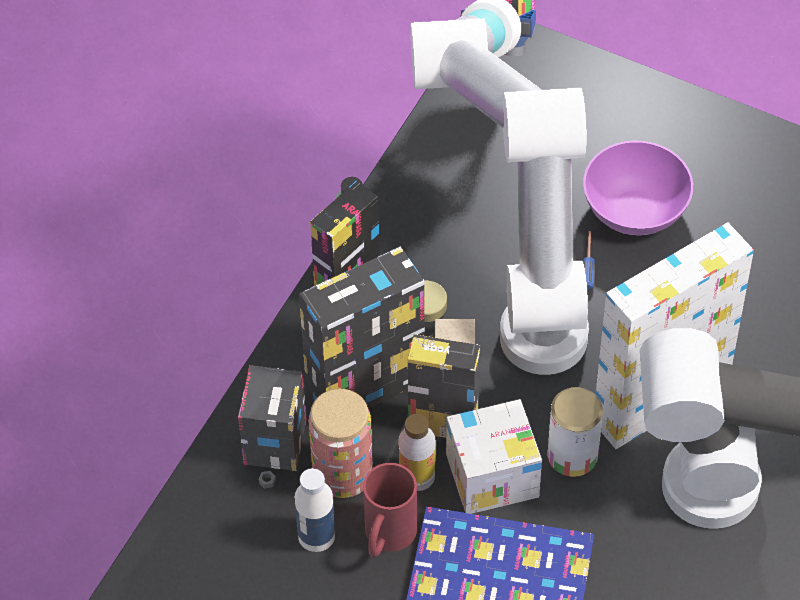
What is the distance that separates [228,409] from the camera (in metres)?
3.286

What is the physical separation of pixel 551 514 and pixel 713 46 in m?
1.529

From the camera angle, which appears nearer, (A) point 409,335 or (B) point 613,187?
(A) point 409,335

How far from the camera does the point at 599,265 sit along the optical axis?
3.412 metres

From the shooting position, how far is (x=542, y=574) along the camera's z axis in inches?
123.08

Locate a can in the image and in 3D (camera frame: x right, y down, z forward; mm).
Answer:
(574, 431), at (221, 166, 3125)

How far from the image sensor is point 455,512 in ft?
10.426

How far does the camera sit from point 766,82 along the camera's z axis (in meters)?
4.430

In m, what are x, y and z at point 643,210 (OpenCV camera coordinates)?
(0.341, -0.125, 3.459)

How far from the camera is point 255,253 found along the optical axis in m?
4.229

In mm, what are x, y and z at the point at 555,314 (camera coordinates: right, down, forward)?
(203, 19, 3222)

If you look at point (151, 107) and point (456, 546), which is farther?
point (151, 107)

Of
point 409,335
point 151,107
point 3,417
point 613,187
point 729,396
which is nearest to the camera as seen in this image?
point 729,396

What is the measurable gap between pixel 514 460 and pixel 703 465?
0.240 metres

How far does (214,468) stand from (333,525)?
0.195m

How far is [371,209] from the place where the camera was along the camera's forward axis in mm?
3273

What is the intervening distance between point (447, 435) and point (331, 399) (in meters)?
0.176

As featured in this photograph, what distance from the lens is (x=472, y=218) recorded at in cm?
345.9
